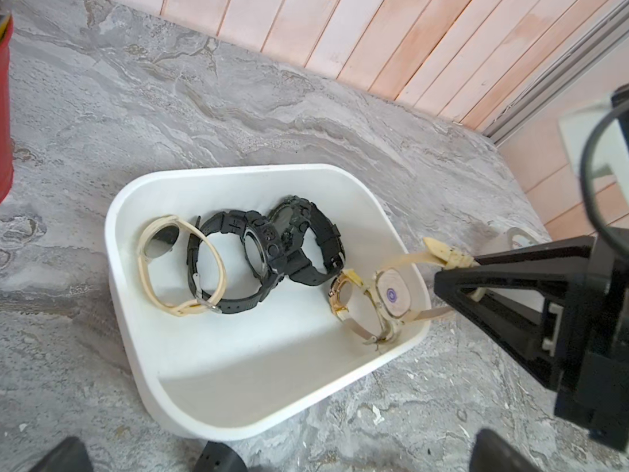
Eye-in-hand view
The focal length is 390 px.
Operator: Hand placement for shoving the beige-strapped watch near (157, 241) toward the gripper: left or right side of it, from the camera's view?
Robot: Left.
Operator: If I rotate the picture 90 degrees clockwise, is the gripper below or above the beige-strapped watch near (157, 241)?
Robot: Below.
